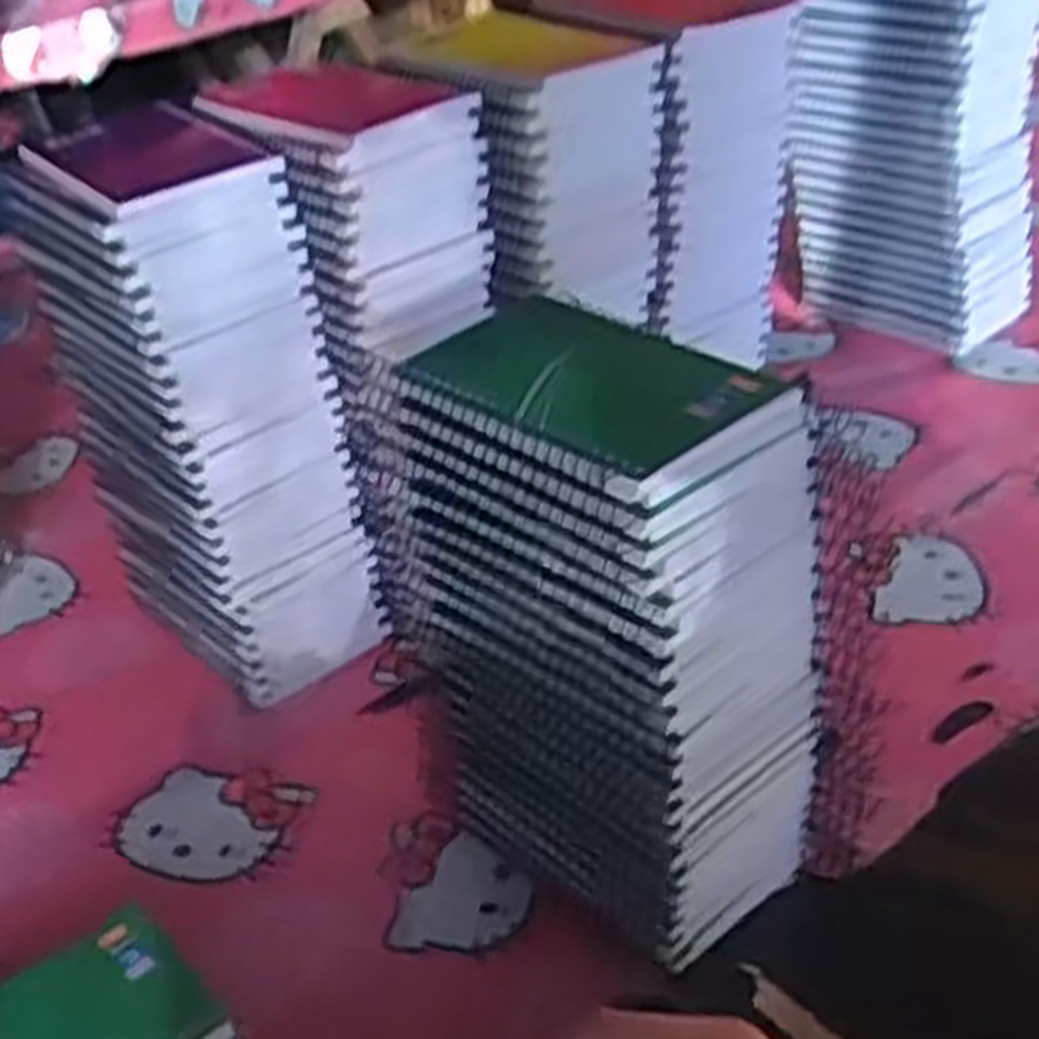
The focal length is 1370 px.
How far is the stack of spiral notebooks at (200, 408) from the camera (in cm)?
70.0
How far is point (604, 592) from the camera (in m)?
0.52
